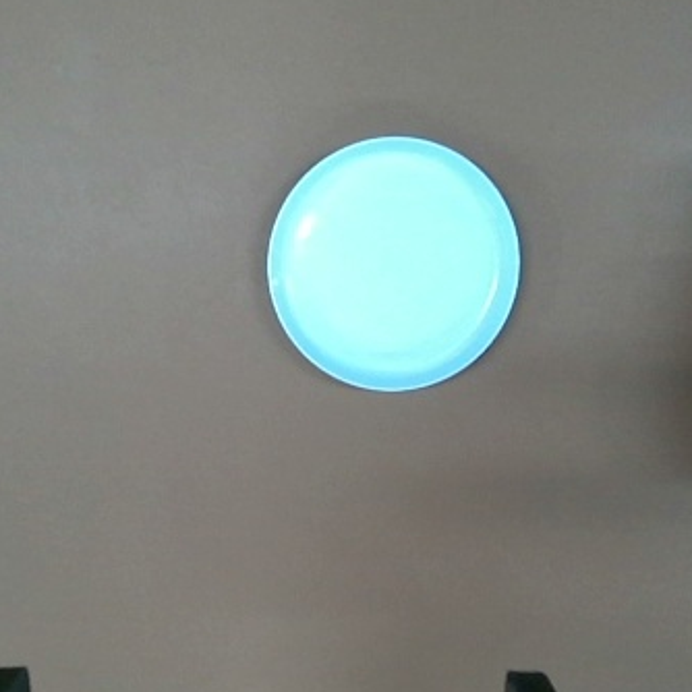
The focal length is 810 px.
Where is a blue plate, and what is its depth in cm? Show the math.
Position in the image: (396, 237)
Endpoints: (393, 137), (393, 390)
Size in pixels = 390 - 137 = 253 px
Real size: about 18.5 cm
Distance = focal length * real size / size in pixels = 810 * 18.5 / 253 = 59.2 cm
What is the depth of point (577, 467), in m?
0.631
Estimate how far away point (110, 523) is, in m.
0.661
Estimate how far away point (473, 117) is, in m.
0.588
